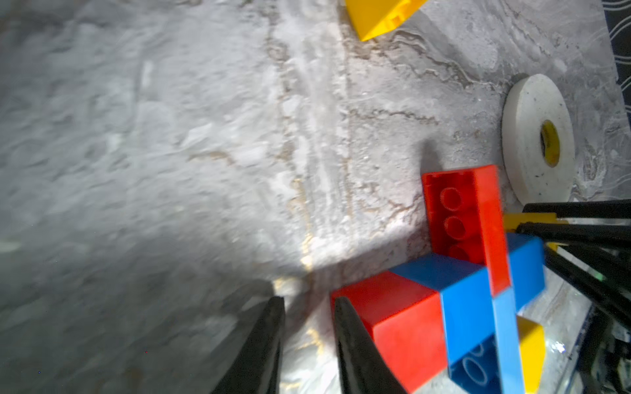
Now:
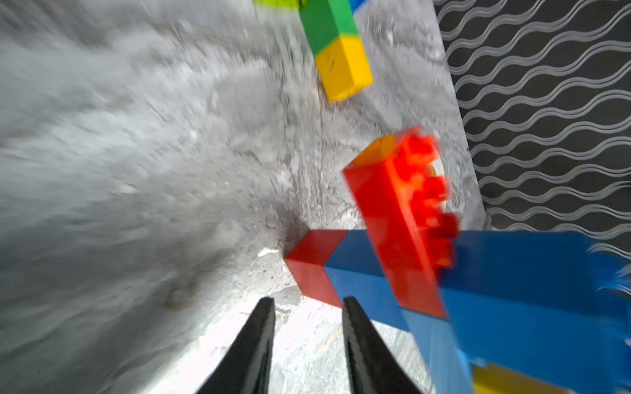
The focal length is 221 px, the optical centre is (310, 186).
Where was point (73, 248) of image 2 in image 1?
out of view
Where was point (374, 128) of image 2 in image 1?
[446, 75]
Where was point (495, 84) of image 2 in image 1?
out of view
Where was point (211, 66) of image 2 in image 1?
[137, 17]
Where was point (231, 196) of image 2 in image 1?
[189, 227]
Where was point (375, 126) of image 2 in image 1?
[447, 71]
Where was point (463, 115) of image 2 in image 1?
[613, 26]
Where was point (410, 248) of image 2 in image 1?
moved
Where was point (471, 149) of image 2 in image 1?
[623, 81]
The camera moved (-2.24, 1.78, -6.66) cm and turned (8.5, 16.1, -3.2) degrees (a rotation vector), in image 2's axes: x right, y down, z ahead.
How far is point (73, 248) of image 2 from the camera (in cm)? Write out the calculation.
In image 1: out of view, so can't triangulate
Depth: about 8.8 cm
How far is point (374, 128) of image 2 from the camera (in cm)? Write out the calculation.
In image 1: (446, 75)
Lens distortion: small, but non-square pixels can throw off triangulation
Depth: about 25.8 cm
